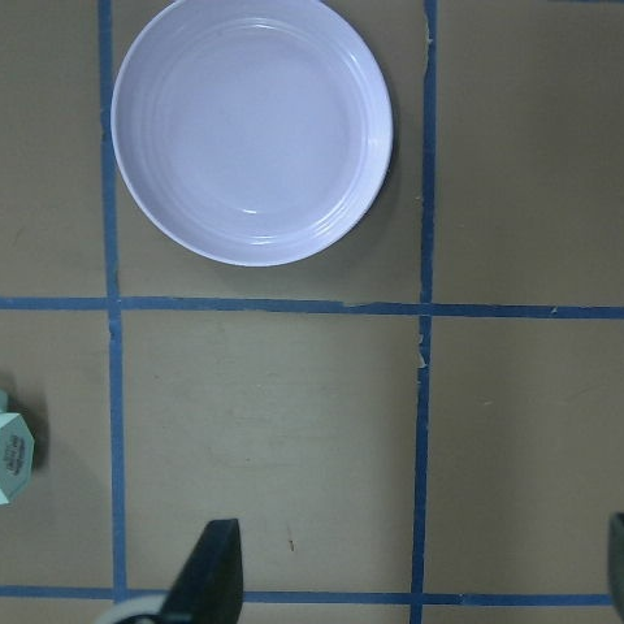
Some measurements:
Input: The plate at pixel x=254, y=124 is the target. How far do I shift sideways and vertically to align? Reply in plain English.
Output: Go 10 centimetres left and 17 centimetres up.
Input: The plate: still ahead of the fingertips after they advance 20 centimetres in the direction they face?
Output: Yes.
